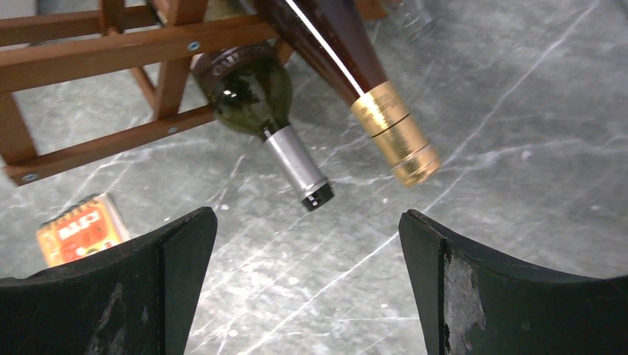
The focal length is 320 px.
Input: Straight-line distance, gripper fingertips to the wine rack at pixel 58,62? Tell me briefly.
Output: Roughly 14.9 cm.
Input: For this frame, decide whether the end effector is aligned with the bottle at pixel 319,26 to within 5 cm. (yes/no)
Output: yes
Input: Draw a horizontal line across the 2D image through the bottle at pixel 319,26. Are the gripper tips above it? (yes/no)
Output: No.
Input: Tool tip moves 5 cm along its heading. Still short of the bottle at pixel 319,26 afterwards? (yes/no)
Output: yes
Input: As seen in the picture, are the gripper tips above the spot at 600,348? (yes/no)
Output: Yes.
